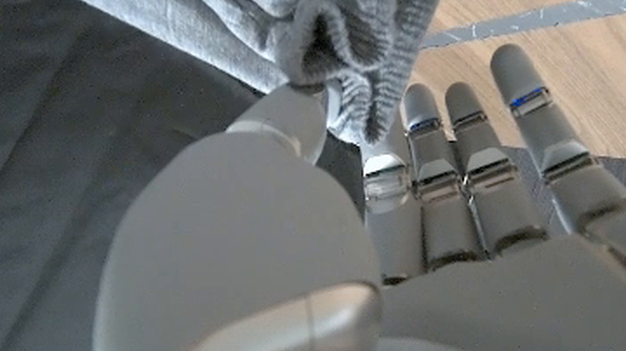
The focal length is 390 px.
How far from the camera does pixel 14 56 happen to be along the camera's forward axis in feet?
1.488

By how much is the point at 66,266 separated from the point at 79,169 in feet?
0.362

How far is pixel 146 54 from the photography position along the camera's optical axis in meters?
0.511

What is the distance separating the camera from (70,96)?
1.571ft

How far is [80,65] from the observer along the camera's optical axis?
1.578ft

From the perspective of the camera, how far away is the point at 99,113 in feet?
1.618

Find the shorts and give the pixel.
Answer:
(339,32)

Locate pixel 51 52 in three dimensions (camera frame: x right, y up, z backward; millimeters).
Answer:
(-298, 129, -468)

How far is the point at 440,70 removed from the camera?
0.370 metres

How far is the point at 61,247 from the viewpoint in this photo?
0.489 meters

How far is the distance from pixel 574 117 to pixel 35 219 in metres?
0.584

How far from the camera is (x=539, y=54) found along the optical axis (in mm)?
272

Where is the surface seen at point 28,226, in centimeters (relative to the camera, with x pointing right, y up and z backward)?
(-32.8, -5.5, -47.4)
